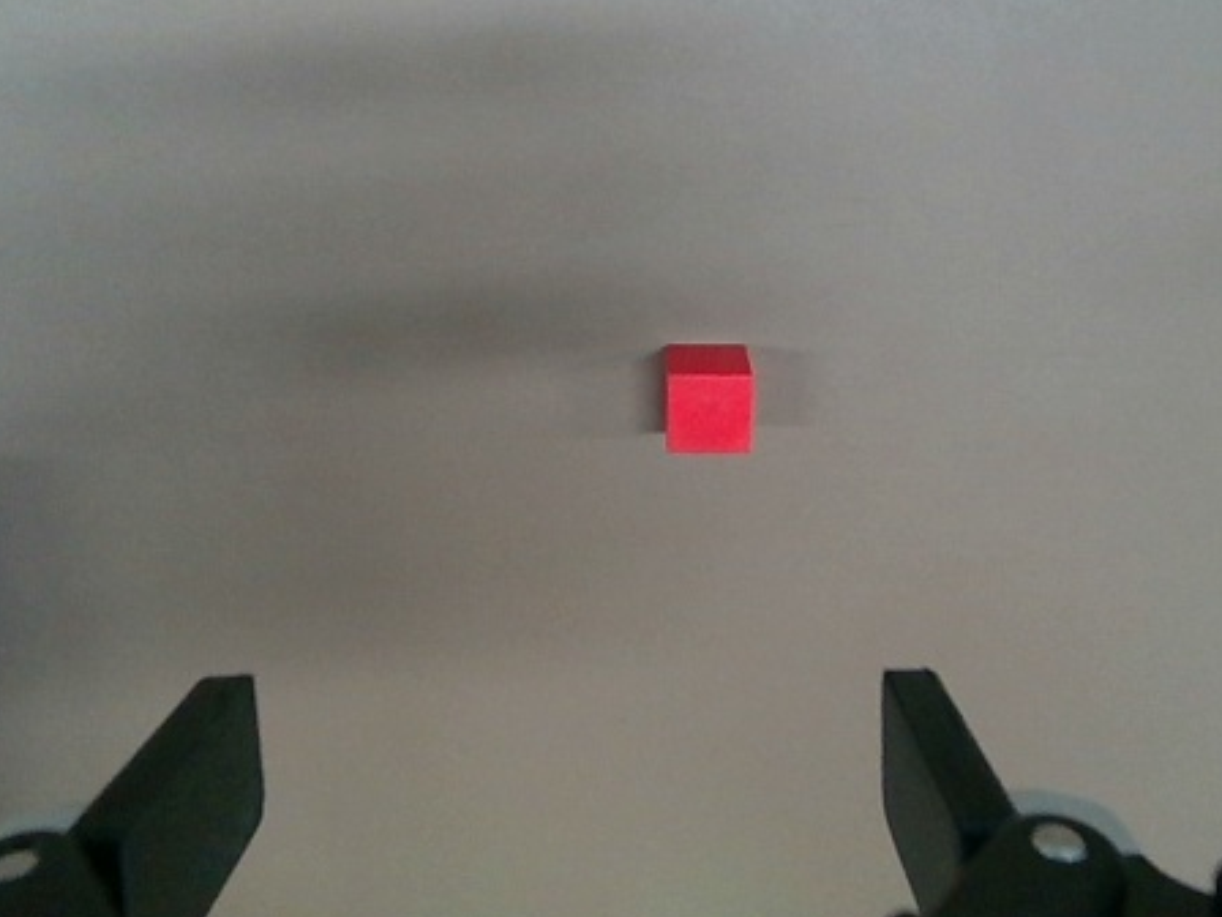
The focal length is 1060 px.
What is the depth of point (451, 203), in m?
0.44
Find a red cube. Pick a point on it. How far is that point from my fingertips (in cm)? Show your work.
Where the fingertips would meet: pixel (571, 689), depth ~ 16.4 cm
Red cube: pixel (710, 383), depth ~ 42.9 cm
Forward = object depth - fingertip depth = 42.9 - 16.4 = 26.5 cm
Right of the fingertips ~ 3.9 cm
Down from the fingertips ~ -2.8 cm
Distance = sqrt(forward**2 + right**2 + down**2) = sqrt(26.5**2 + 3.9**2 + (-2.8)**2) = 26.9 cm
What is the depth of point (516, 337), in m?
0.46
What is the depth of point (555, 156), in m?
0.43
